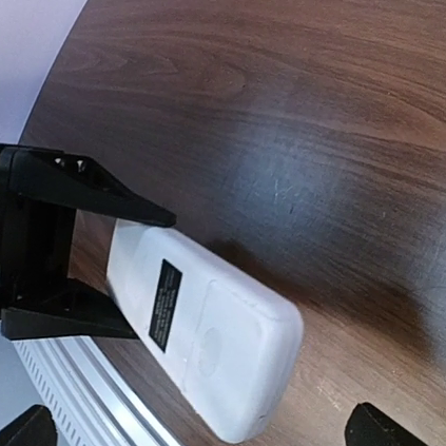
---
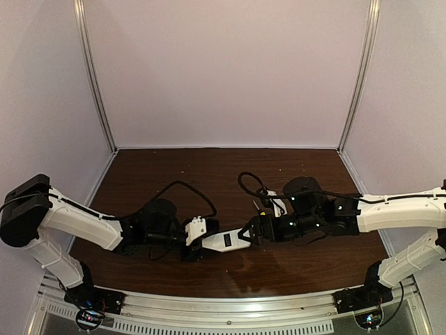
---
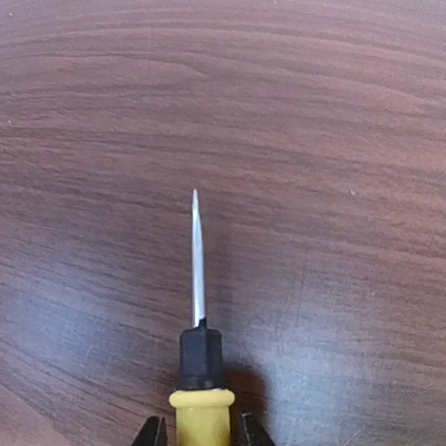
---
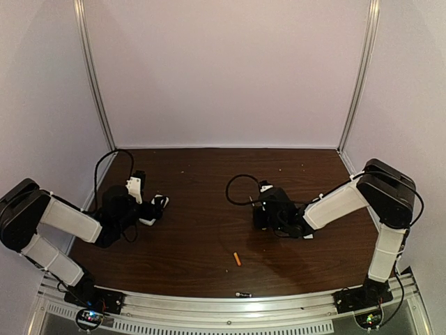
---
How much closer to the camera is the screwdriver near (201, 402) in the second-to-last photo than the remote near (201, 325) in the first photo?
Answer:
1.5 in
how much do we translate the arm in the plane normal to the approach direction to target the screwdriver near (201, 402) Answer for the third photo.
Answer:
Left by 0.0 in; up by 0.6 in
